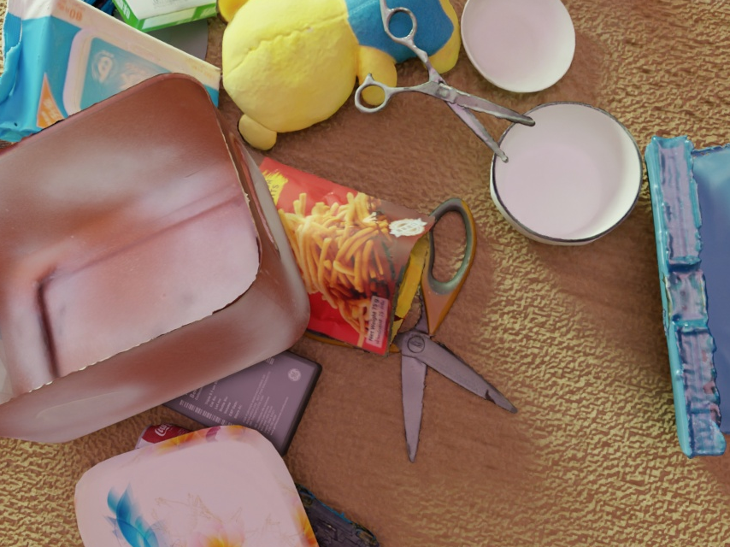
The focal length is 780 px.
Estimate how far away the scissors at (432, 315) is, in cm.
65.8
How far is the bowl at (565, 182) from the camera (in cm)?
63.8
